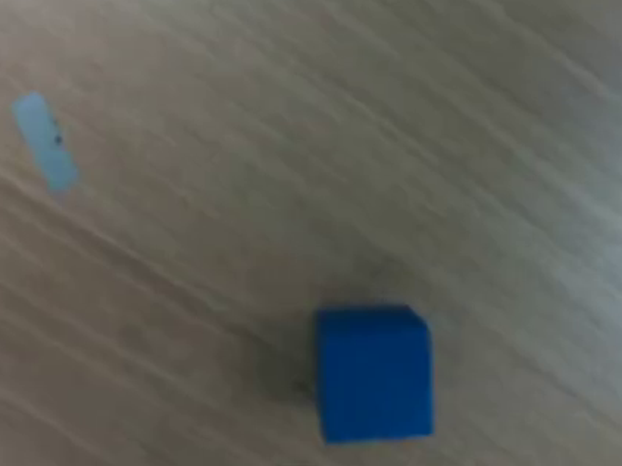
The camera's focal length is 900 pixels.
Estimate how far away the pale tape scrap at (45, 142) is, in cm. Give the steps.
Actual span ≈ 2.4 cm
Opposite edges: (23, 96), (68, 187)
Span in pixels = √((68 − 23)² + (187 − 96)²) = 102 px
Depth = focal length × actual span ÷ span in pixels = 900 × 2.4 ÷ 102 = 21.2 cm
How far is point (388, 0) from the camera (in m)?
0.228
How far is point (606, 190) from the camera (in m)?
0.242
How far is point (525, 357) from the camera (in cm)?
24.0
